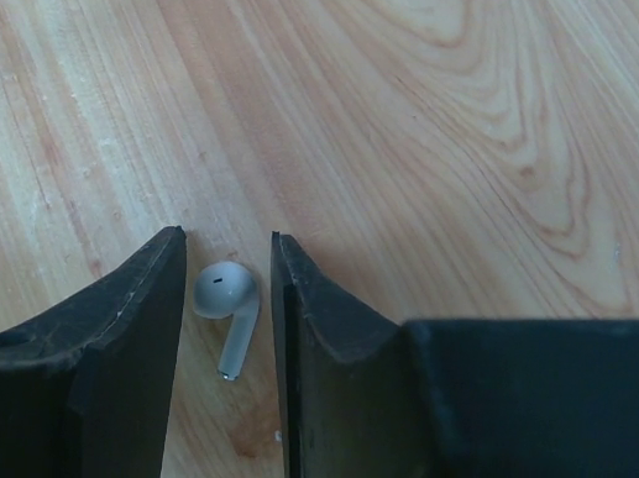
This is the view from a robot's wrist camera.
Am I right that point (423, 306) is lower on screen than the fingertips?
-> Yes.
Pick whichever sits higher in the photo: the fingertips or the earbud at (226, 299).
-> The fingertips.
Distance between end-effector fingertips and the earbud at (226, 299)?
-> 1.6 centimeters.
